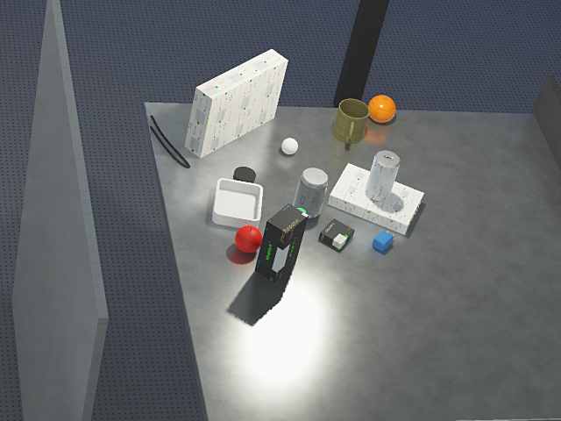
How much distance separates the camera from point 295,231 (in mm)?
3882

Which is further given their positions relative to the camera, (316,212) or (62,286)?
(316,212)

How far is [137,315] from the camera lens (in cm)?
485.1

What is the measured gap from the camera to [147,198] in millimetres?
5241

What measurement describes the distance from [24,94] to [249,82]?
5.004 ft

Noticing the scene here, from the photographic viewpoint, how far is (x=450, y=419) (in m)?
3.726

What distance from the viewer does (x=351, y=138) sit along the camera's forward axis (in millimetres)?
4341

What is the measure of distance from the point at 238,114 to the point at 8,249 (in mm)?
1061

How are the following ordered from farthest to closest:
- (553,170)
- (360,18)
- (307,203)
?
(360,18) → (553,170) → (307,203)

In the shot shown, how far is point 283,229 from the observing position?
12.625 ft

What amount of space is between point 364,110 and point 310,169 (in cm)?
37.4

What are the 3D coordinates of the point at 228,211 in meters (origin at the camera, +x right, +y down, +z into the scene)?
(-0.130, 0.003, 4.101)

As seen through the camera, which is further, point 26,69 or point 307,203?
point 26,69

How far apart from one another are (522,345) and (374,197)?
1.794ft

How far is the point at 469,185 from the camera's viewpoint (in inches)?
171.92

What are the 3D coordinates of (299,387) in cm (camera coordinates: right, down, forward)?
(4.3, 40.0, 371.1)

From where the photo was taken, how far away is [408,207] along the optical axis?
13.782ft
